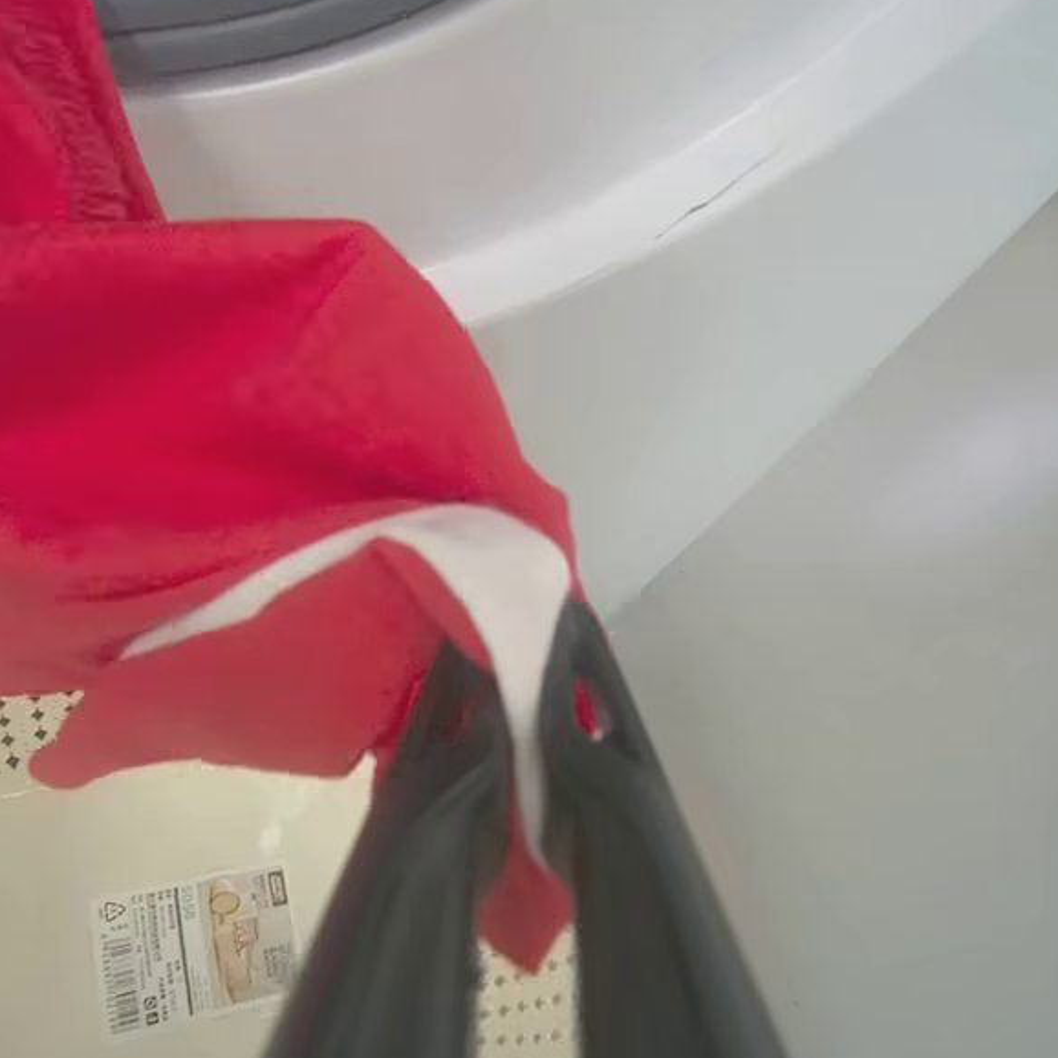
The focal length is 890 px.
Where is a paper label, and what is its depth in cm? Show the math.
Position in the image: (194, 941)
Opposite edges: (97, 970), (295, 931)
Size in the image = sqrt((295 - 97)^2 + (970 - 931)^2) = 202 px
Real size: about 7.8 cm
Distance = focal length * real size / size in the image = 890 * 7.8 / 202 = 34.4 cm
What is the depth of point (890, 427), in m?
0.750
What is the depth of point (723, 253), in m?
0.238
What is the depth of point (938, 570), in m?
0.670
